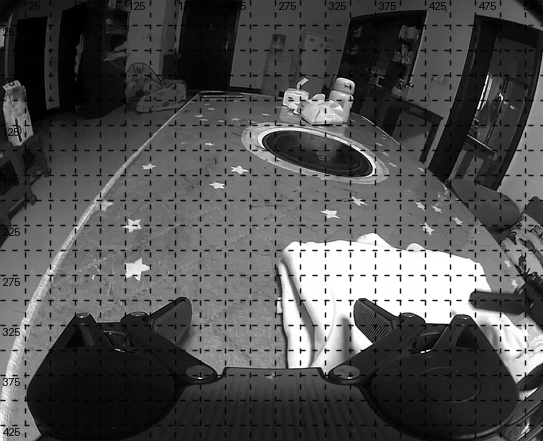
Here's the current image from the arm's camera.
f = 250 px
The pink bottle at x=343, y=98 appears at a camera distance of 701 millimetres.
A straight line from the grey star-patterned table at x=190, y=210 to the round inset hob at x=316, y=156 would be 301 millimetres long.
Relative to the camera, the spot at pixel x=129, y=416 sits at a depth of 38 millimetres.
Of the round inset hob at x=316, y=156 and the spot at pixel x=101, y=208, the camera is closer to the spot at pixel x=101, y=208.
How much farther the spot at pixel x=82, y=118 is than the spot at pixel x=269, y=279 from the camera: 2354 millimetres.
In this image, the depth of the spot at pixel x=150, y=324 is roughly 94 millimetres.
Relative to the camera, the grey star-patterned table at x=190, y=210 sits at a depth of 276 millimetres.
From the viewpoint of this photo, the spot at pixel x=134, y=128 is 2272 millimetres away.
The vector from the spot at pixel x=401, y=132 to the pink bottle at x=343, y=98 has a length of 2465 millimetres.
